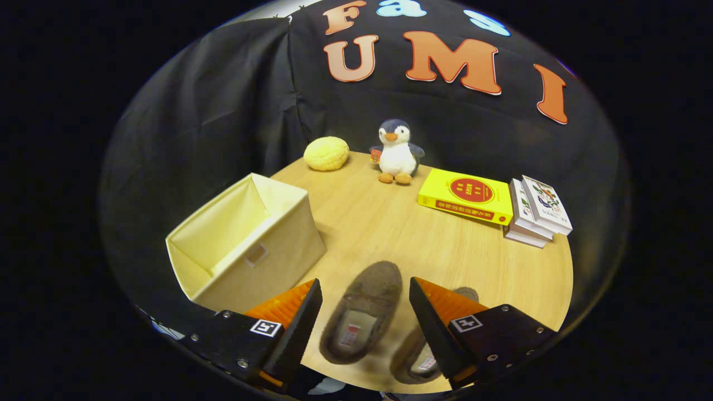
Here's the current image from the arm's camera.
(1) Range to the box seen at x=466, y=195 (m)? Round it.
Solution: approximately 0.41 m
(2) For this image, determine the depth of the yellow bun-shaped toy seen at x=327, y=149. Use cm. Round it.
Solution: approximately 58 cm
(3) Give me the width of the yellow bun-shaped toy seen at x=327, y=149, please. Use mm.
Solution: approximately 157 mm
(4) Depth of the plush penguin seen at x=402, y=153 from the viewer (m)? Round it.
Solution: approximately 0.52 m
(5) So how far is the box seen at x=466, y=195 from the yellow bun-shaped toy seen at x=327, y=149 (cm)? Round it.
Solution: approximately 46 cm
